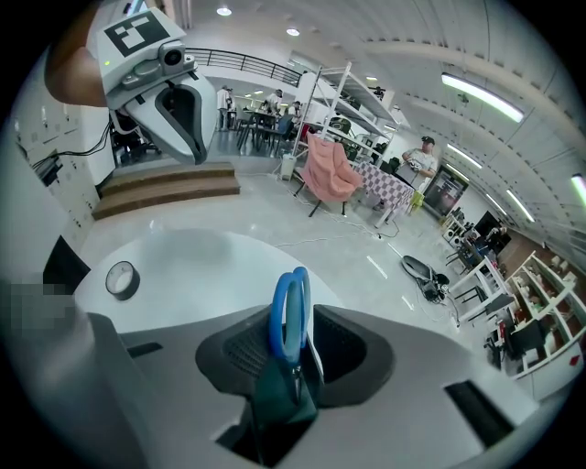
The depth of the surface at (348, 146) is 3.71 m.
The photo places the surface at (289, 205) at a depth of 2.89 m.
Of the surface at (263, 265) and the surface at (349, 172), the shallower in depth is the surface at (263, 265).
The distance between the lens and the surface at (181, 189) is 2.03 m.
Seen from the camera, the surface at (243, 236) lies at a depth of 0.45 m.
Looking through the camera, the surface at (258, 276) is about 0.37 m away.
